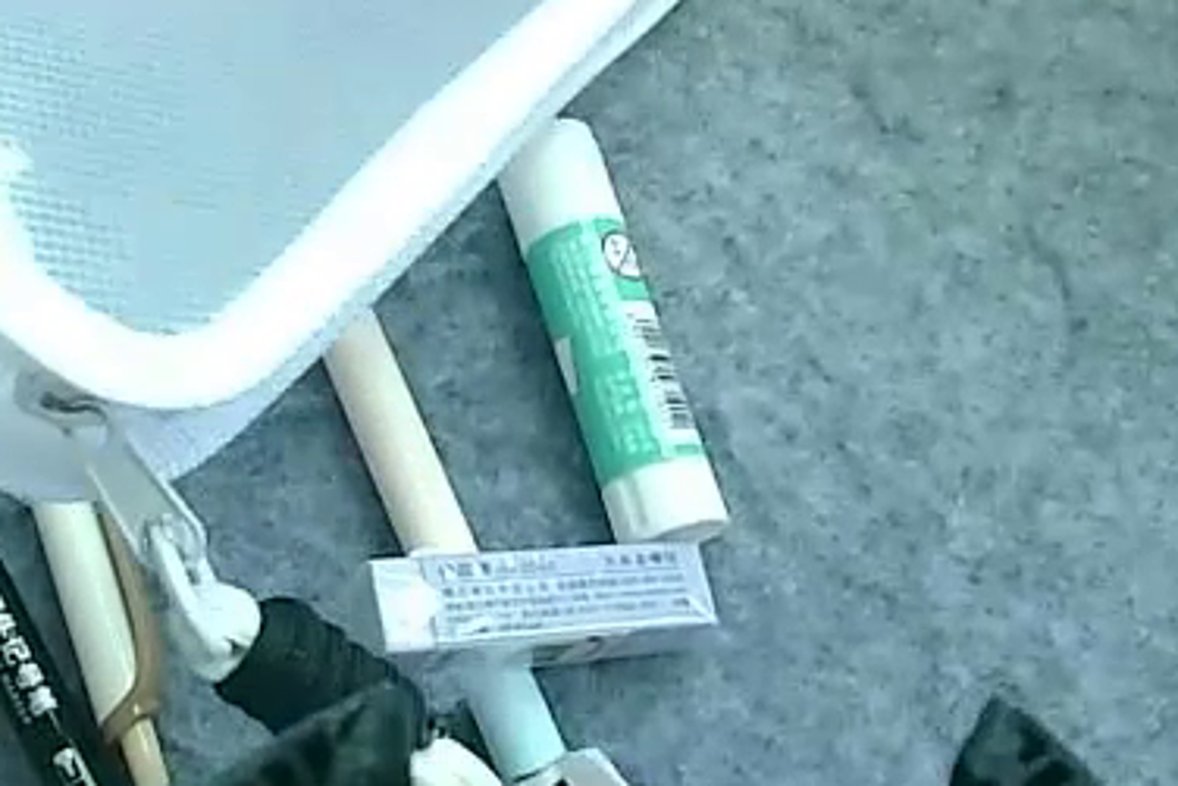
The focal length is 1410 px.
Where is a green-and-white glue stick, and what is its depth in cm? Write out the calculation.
Pixel: (612, 339)
Edges: (557, 355), (658, 321)
Size in pixels = √((658 − 557)² + (355 − 321)²) = 107 px
Physical size ≈ 1.9 cm
Depth = focal length × physical size ÷ size in pixels = 1410 × 1.9 ÷ 107 = 25.0 cm
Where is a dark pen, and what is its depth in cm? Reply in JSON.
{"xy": [1, 637], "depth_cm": 23.3}
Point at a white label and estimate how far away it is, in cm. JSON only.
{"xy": [543, 596], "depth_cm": 22.8}
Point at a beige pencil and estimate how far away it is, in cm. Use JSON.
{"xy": [393, 439], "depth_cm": 24.6}
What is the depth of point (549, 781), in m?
0.226
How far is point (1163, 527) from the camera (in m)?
0.264
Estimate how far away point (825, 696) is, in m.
0.250
